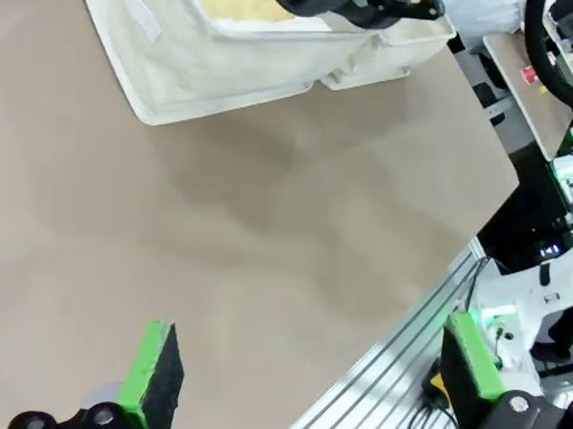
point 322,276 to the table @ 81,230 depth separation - 160 millimeters
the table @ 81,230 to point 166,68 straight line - 161 millimeters
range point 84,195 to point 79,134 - 60 millimeters
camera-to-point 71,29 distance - 421 millimeters
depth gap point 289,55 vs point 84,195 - 72 millimeters
